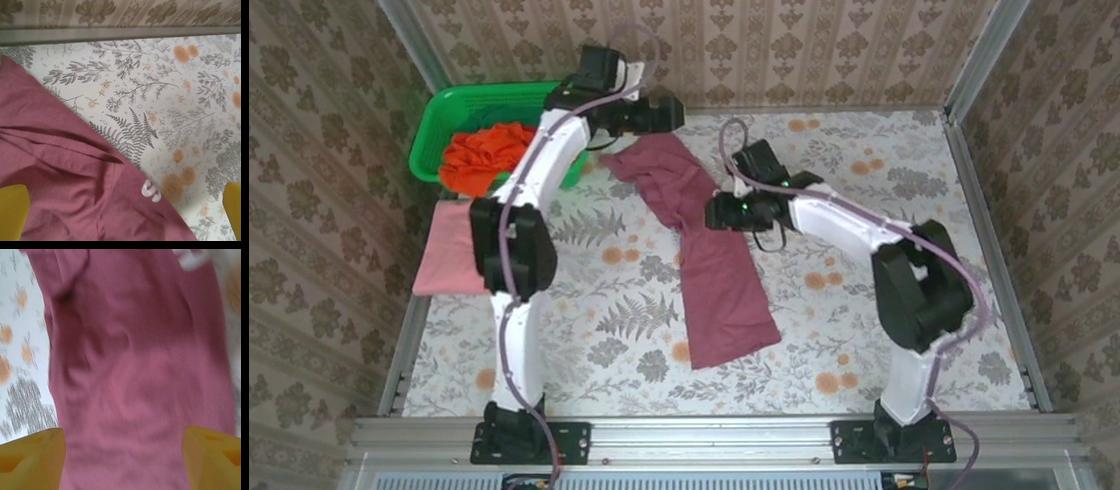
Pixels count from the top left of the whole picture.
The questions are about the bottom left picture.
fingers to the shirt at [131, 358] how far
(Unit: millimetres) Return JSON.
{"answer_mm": 87}
